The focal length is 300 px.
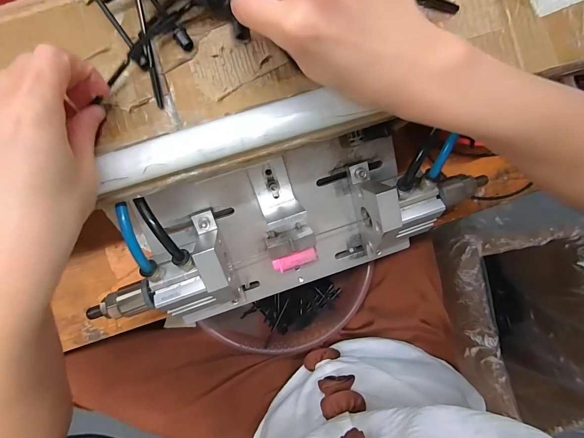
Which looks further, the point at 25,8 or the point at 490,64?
the point at 25,8

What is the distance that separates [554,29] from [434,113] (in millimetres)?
167

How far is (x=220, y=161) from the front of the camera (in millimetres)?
228

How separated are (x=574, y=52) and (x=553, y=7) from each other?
40 millimetres

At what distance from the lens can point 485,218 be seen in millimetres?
811

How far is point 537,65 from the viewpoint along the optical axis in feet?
0.791

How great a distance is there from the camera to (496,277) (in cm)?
98.0

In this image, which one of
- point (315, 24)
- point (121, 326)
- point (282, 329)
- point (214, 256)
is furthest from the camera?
point (282, 329)

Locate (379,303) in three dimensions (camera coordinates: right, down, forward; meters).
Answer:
(0.149, 0.145, 0.516)

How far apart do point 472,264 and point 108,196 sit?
27.36 inches

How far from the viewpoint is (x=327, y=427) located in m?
0.285

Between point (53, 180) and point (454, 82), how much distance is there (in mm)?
225

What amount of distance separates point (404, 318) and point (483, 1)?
417 mm

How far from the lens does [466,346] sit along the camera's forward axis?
676 millimetres

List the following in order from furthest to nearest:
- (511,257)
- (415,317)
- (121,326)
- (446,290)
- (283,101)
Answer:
(511,257)
(446,290)
(415,317)
(121,326)
(283,101)

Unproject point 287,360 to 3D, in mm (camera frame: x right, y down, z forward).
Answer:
(-7, 236, 506)

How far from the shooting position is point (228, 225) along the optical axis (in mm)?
319

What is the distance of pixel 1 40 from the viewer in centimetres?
22.1

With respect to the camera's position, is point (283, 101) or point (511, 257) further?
point (511, 257)

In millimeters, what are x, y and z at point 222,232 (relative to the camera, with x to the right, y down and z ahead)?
(-73, 14, 320)

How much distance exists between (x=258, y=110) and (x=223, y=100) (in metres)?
0.033

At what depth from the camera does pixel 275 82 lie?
22.9 cm

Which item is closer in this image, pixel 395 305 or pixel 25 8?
pixel 25 8
